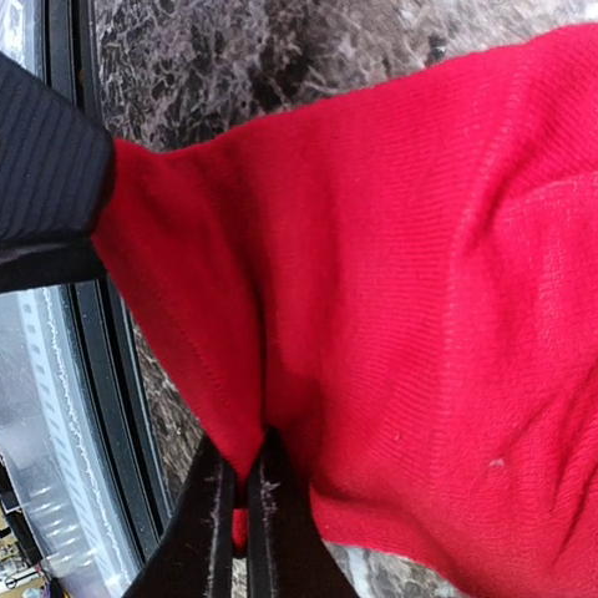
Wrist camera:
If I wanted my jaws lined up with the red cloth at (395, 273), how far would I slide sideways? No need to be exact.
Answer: right: 2 cm
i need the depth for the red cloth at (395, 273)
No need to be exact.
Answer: ~6 cm
